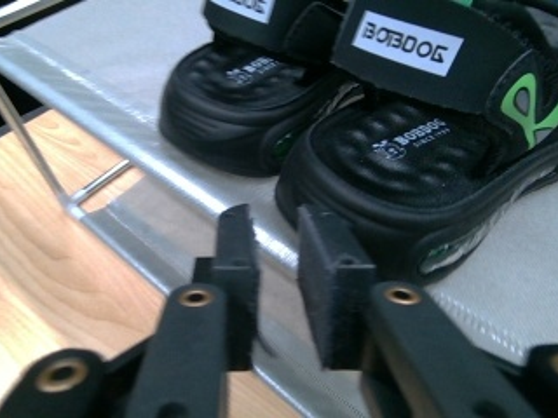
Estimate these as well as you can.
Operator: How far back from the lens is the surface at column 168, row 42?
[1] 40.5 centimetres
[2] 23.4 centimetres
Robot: [2] 23.4 centimetres
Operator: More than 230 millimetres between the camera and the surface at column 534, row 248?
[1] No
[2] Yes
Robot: [1] No
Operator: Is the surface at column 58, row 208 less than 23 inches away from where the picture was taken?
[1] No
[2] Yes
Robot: [2] Yes
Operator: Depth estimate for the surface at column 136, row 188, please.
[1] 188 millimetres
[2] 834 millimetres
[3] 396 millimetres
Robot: [3] 396 millimetres
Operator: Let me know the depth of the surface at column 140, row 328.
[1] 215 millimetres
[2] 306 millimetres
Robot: [2] 306 millimetres
